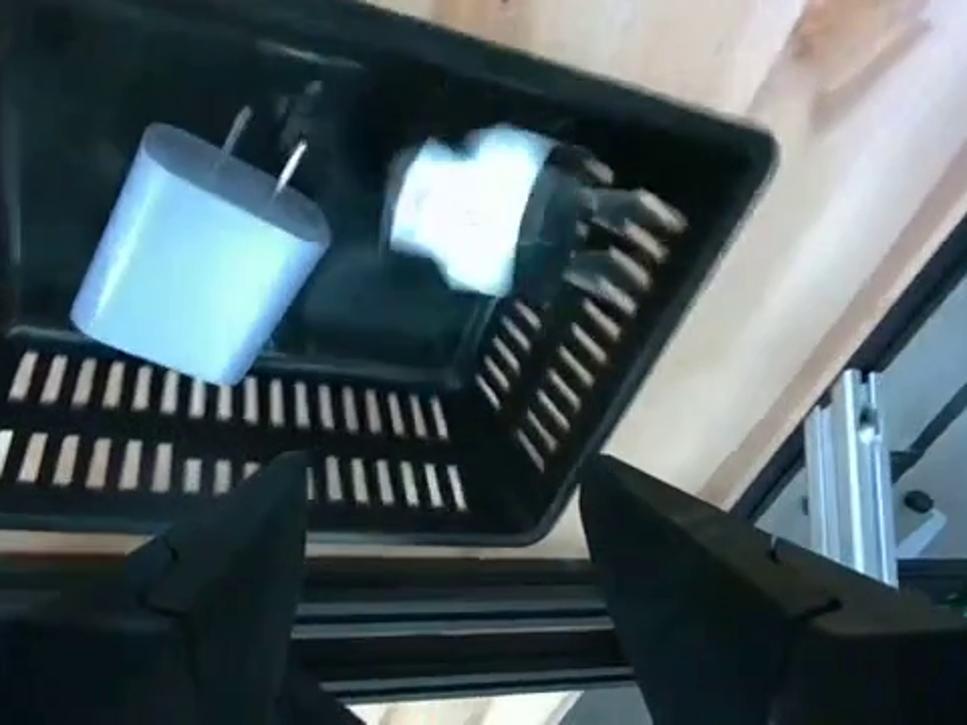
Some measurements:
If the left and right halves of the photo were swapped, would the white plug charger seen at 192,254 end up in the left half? No.
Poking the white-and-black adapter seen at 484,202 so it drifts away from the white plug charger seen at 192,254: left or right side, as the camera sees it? Left.
